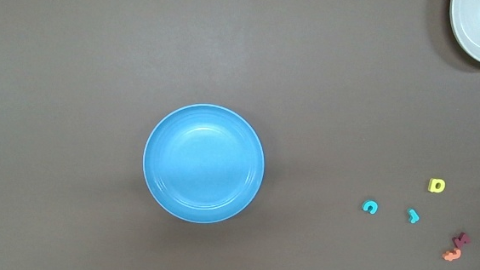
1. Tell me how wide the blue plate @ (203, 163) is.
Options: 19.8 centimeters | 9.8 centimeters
19.8 centimeters
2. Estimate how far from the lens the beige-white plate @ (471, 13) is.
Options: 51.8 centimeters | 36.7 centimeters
51.8 centimeters
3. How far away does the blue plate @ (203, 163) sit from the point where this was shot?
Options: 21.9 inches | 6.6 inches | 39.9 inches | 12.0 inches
21.9 inches
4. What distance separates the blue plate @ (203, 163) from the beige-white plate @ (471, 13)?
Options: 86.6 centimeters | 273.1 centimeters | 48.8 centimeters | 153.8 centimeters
48.8 centimeters
